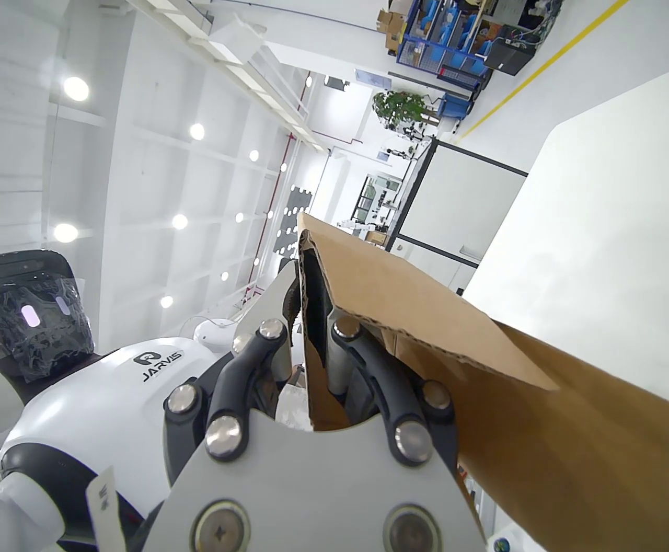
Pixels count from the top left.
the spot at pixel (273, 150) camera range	631.6 cm
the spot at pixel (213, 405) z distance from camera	6.5 cm
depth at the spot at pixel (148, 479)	27.4 cm
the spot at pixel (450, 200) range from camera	94.7 cm
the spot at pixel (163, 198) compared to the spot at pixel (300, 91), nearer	The spot at pixel (163, 198)
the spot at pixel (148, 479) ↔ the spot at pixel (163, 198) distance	460.9 cm
